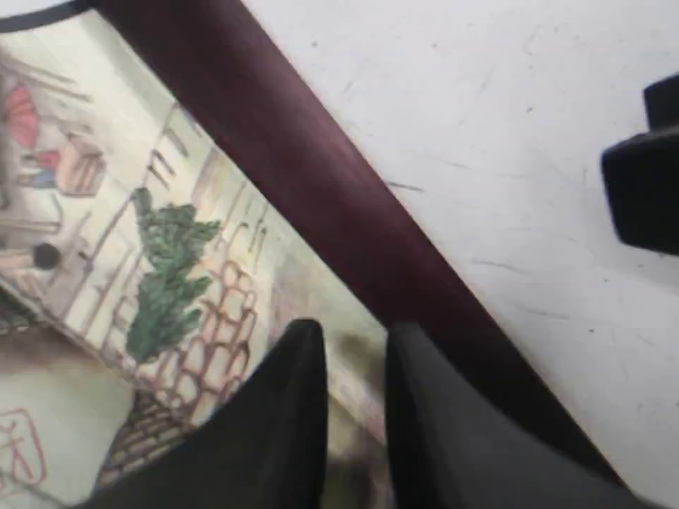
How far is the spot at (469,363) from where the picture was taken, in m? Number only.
0.157
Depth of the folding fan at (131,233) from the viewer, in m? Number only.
0.133
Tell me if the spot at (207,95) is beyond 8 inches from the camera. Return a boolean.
false
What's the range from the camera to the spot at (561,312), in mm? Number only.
167
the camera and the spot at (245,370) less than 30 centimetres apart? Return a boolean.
true
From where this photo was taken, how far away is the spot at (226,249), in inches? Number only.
5.5
